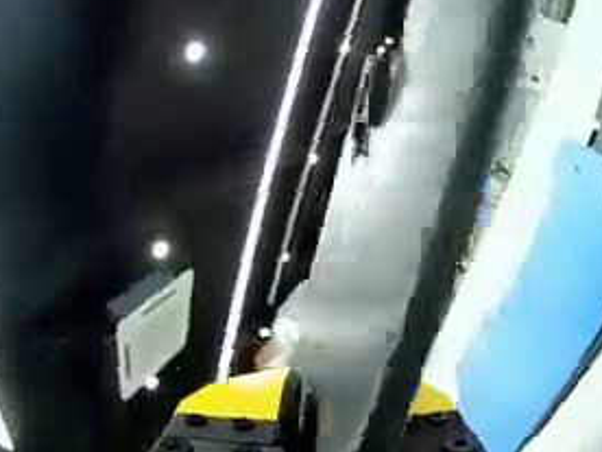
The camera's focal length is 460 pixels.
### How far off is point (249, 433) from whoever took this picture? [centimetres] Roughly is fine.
9 centimetres

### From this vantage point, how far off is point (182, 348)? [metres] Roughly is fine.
4.36 metres

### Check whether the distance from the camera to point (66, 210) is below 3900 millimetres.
yes

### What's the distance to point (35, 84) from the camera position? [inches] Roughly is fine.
83 inches

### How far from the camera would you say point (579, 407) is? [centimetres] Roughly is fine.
25 centimetres

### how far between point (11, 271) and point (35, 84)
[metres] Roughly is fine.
1.15 metres

